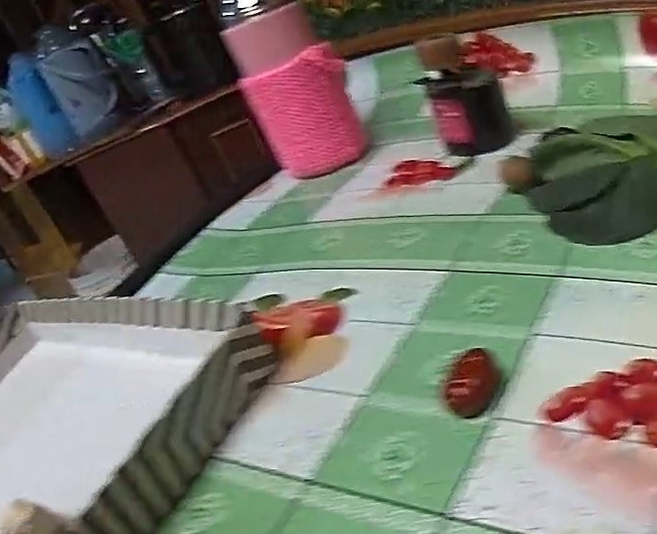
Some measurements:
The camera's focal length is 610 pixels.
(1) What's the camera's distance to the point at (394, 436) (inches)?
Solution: I'd say 8.9 inches.
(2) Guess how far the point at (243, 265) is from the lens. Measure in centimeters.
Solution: Roughly 42.1 centimeters from the viewpoint.
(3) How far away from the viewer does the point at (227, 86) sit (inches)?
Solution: It's roughly 58.4 inches from the lens.
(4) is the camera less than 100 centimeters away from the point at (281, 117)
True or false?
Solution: true
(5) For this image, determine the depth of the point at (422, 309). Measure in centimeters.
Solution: The camera is 29.4 centimeters from the point at (422, 309).
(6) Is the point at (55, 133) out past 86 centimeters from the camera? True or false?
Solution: true
